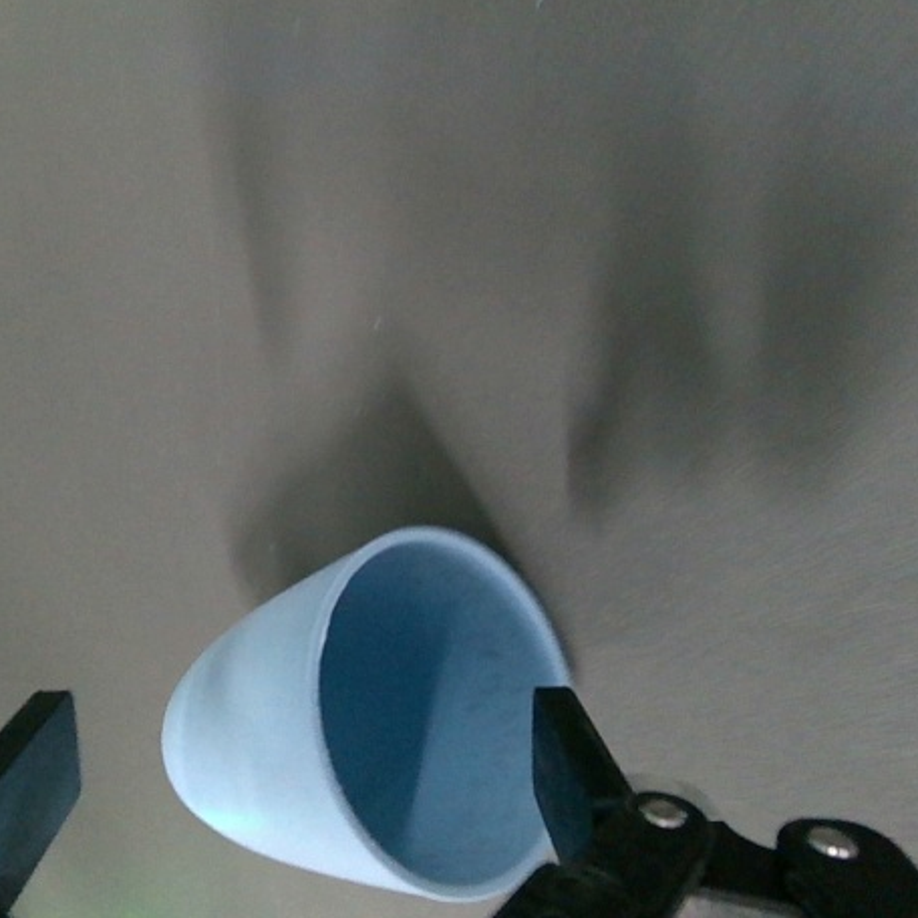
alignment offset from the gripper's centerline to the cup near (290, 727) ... Left 0.2 centimetres, then up 0.9 centimetres.
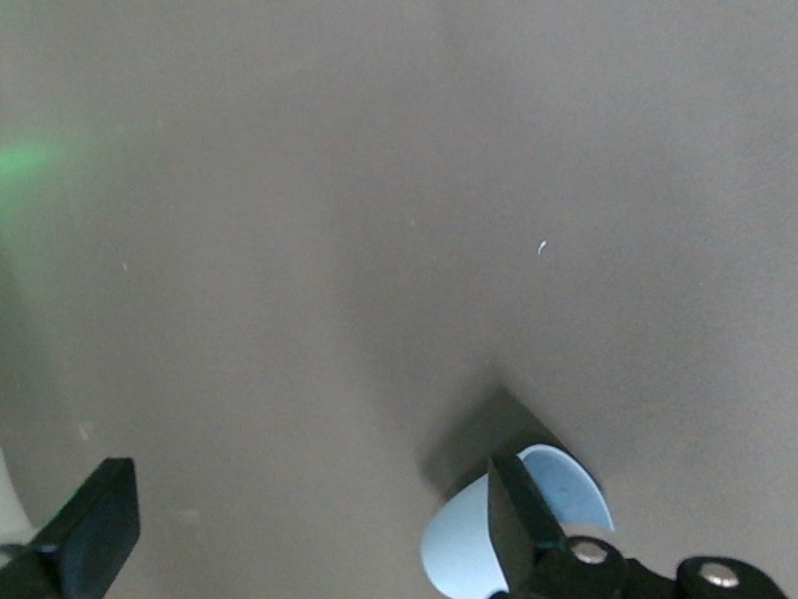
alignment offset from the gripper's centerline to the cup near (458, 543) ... Right 7.3 centimetres, then down 11.8 centimetres.
